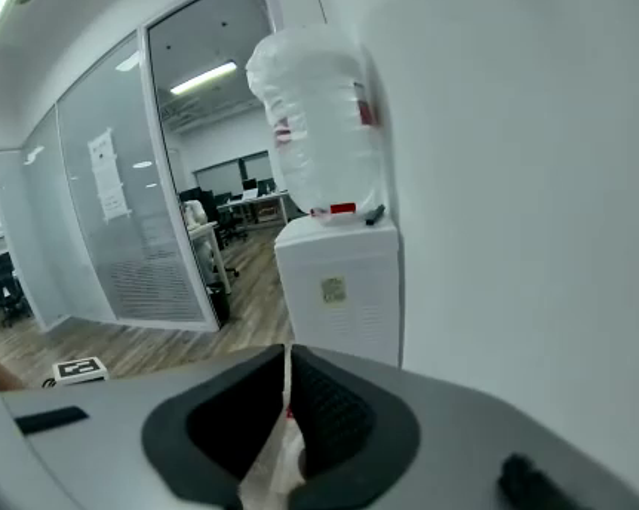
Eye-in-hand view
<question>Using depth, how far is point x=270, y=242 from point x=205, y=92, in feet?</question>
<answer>9.6 feet</answer>
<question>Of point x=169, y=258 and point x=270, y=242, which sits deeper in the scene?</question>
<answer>point x=270, y=242</answer>
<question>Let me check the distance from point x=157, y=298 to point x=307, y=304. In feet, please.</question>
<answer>5.4 feet</answer>
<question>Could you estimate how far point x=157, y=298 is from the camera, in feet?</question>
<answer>5.1 feet</answer>
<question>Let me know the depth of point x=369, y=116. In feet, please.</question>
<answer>1.5 feet</answer>
